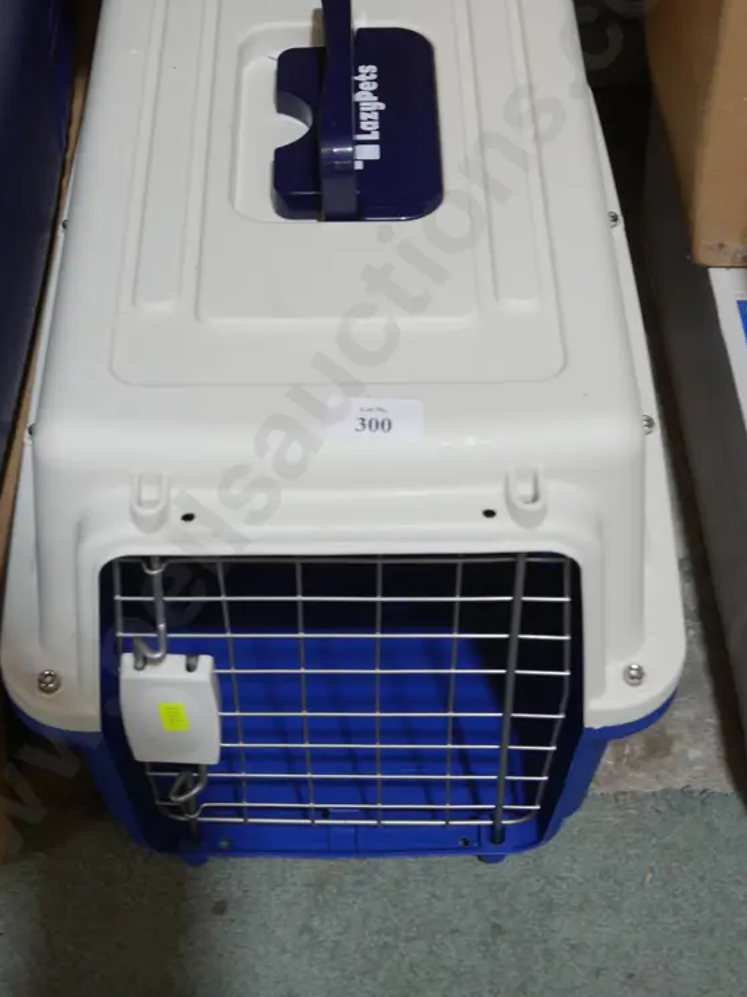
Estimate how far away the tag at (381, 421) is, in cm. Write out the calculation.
Edge pixels: (330, 419), (423, 419)
Actual size ≈ 3.8 cm
Size in the image = 423 - 330 = 93 px
Focal length ≈ 1740 px
Distance from the camera = focal length * actual size / size in the image = 1740 * 3.8 / 93 = 71.1 cm
